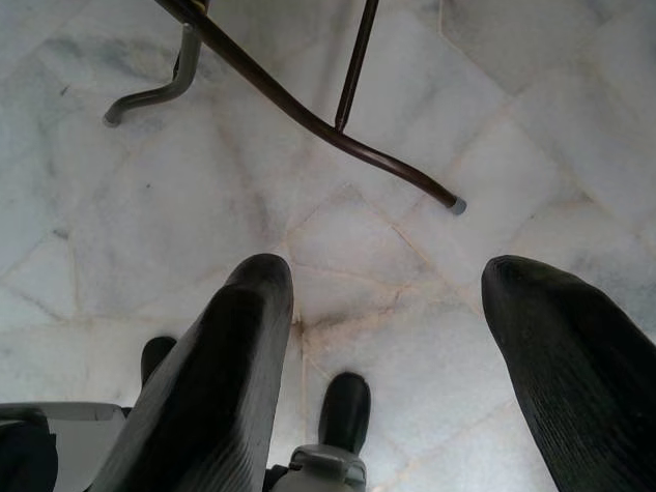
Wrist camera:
Query: In the actual world, point (x=533, y=50) is how far from point (x=44, y=89)? Tell me briefly.
Result: I get 91.9 cm.
Query: What depth does the camera see point (x=43, y=466) at? Tell me briefly.
Result: 30.2 cm.
Query: Camera distance of point (x=459, y=139)? Tell me briefly.
Result: Estimated at 69.7 cm.
